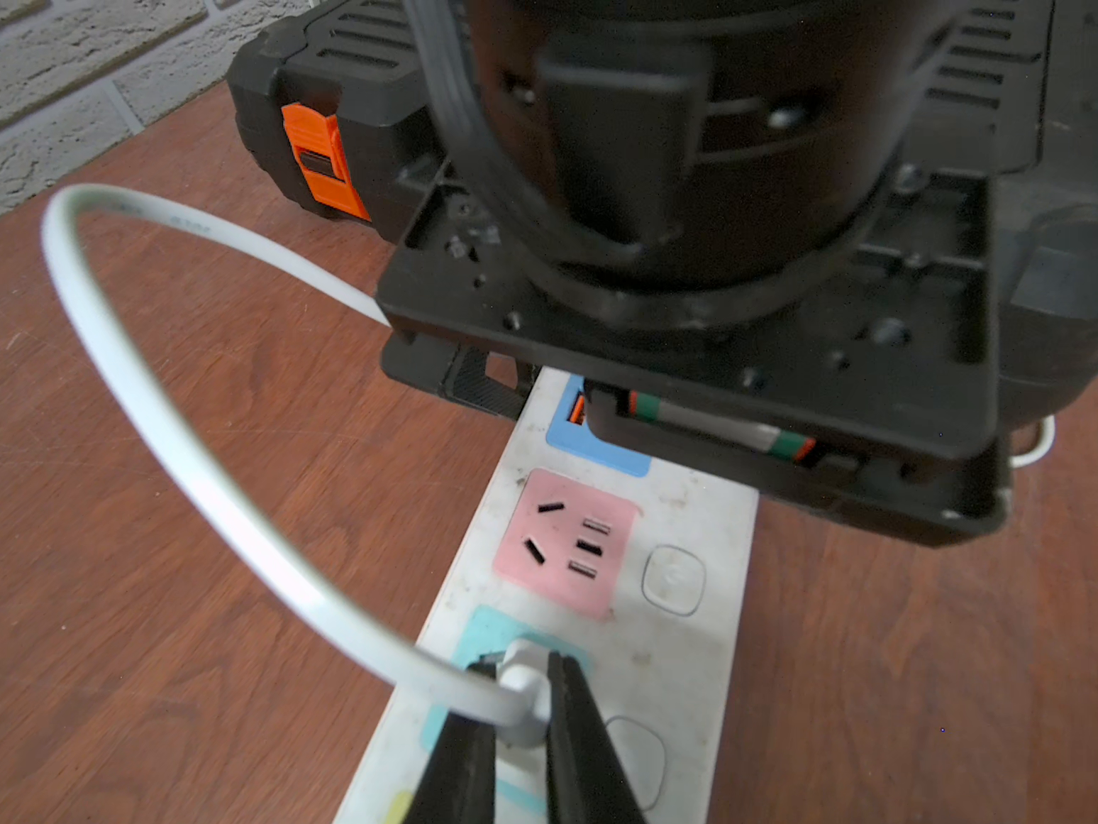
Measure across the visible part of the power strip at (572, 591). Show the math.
Physical span ≈ 7.5 cm
Endpoints: (463, 540), (730, 666)
Apparent span = √((730 − 463)² + (666 − 540)²) = 295 px
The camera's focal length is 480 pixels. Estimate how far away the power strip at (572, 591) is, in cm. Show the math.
Depth = focal length × physical span ÷ apparent span = 480 × 7.5 ÷ 295 = 12.2 cm
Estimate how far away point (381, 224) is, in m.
0.234
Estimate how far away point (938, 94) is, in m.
0.154
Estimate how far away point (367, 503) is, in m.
0.181
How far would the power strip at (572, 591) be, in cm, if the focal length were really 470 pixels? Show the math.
Depth = focal length × physical span ÷ apparent span = 470 × 7.5 ÷ 295 = 11.9 cm
